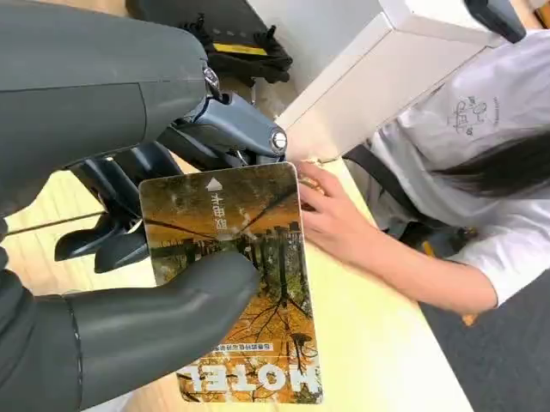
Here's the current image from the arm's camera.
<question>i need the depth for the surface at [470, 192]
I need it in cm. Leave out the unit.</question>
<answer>64.1</answer>
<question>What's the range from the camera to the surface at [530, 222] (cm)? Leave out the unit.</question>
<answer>54.9</answer>
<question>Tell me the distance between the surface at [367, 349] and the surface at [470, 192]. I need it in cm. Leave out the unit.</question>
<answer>35.1</answer>
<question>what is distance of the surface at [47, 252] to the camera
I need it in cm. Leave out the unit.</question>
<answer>28.4</answer>
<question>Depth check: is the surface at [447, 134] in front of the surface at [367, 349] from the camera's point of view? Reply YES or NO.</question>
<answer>NO</answer>
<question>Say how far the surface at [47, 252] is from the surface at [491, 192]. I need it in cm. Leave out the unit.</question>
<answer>63.5</answer>
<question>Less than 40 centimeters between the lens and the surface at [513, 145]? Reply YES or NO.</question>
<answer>NO</answer>
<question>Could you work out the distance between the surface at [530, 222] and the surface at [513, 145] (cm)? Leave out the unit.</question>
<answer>12.9</answer>
